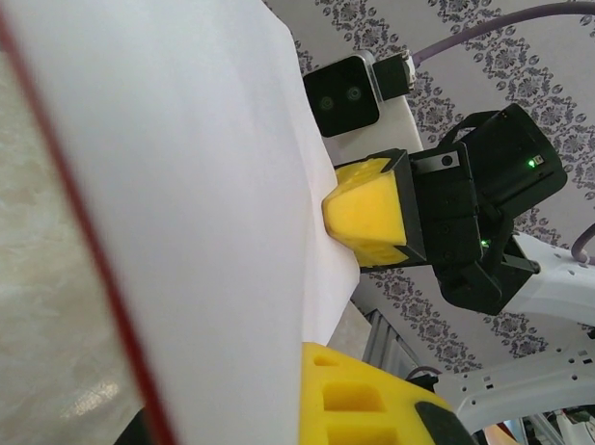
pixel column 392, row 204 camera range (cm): 16.9
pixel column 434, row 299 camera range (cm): 78.1
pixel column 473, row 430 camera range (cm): 44.4
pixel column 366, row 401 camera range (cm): 7.4
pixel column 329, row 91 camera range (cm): 22.6
